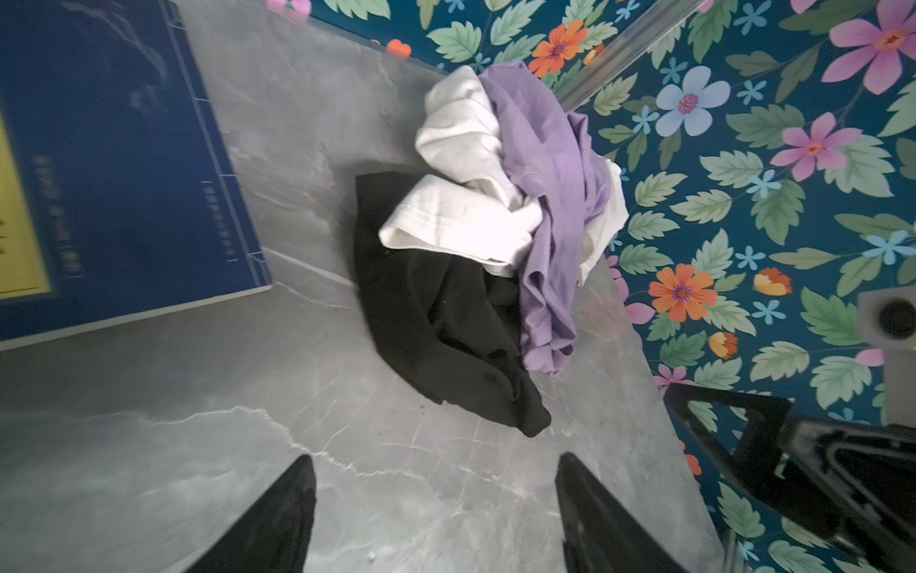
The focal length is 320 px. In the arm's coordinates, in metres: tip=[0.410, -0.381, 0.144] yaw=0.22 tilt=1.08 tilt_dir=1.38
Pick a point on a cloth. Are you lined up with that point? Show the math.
Cloth: pixel (446, 318)
Where the gripper would land if it went straight down: (305, 473)
Gap right in the picture: about 0.059 m
Gap up in the picture: about 0.083 m
Picture right, in the arm's axes = (cos(yaw), sin(yaw)) = (cos(0.22), sin(0.22)) = (0.976, 0.218)
Picture up, in the arm's axes = (-sin(yaw), cos(yaw)) = (-0.218, 0.976)
Move = gap right * picture right + gap up * picture up = 0.059 * (0.976, 0.218) + 0.083 * (-0.218, 0.976) = (0.039, 0.094) m
Target = tip + move = (0.410, -0.381) + (0.039, 0.094) = (0.449, -0.287) m
Distance to move = sqrt(0.039^2 + 0.094^2) = 0.102 m
Lined up (within 0.02 m)? 0.102 >= 0.02, so no
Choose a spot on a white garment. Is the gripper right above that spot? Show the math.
White garment: pixel (461, 223)
Where the gripper would land if it went straight down: (305, 473)
Gap right in the picture: about 0.050 m
Gap up in the picture: about 0.135 m
Picture right, in the arm's axes = (cos(yaw), sin(yaw)) = (cos(0.22), sin(0.22)) = (0.976, 0.218)
Picture up, in the arm's axes = (-sin(yaw), cos(yaw)) = (-0.218, 0.976)
Move = gap right * picture right + gap up * picture up = 0.050 * (0.976, 0.218) + 0.135 * (-0.218, 0.976) = (0.019, 0.143) m
Target = tip + move = (0.410, -0.381) + (0.019, 0.143) = (0.429, -0.238) m
Distance to move = sqrt(0.019^2 + 0.143^2) = 0.144 m
Lined up (within 0.02 m)? 0.144 >= 0.02, so no
